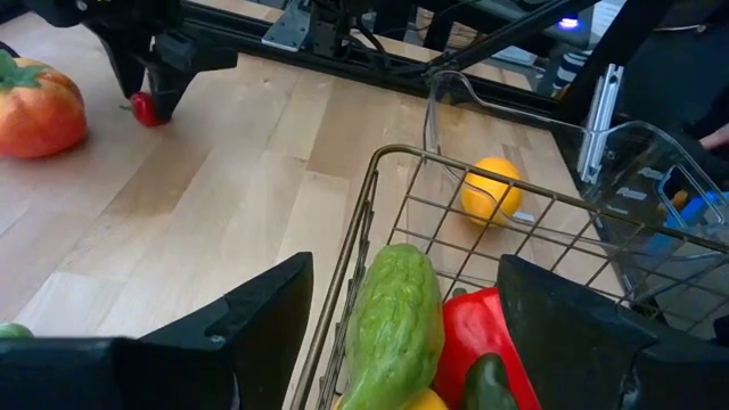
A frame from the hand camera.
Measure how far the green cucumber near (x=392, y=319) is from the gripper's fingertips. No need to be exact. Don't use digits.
seven centimetres
